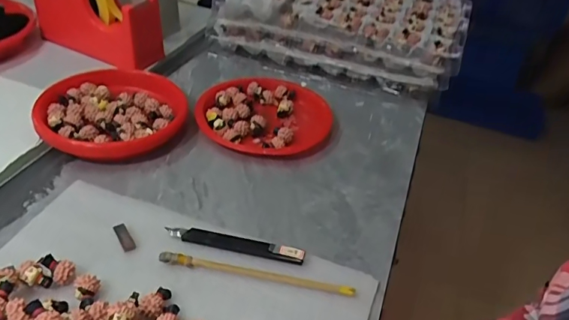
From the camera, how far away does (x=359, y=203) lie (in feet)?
1.738

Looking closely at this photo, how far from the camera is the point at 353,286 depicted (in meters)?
0.427

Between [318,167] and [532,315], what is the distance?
28.7cm

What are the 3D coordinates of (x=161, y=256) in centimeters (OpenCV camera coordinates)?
(-11.6, 9.1, 43.0)

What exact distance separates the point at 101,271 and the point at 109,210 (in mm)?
80

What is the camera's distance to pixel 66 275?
399mm

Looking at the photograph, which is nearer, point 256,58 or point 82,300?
point 82,300

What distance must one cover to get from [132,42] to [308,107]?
11.55 inches

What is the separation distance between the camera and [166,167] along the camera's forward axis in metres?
0.558

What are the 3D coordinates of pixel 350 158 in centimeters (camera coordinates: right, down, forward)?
(8.7, -0.1, 59.8)

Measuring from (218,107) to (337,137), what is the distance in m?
0.174

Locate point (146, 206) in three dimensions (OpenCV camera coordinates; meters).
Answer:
(-0.151, 0.050, 0.494)

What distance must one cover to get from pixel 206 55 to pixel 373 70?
0.987 feet

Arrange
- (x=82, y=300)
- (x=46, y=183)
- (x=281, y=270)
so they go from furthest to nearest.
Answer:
(x=46, y=183)
(x=281, y=270)
(x=82, y=300)

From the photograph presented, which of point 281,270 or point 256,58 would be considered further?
point 256,58

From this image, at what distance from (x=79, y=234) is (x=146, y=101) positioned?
9.03 inches

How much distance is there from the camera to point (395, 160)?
0.593 meters

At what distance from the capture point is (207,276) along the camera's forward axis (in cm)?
42.3

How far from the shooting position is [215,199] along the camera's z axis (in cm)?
51.7

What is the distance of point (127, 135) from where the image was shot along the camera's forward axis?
55.7 cm

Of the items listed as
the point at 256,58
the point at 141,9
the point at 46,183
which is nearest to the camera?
the point at 46,183

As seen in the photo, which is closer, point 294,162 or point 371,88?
point 294,162

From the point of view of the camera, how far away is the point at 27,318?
33.7cm
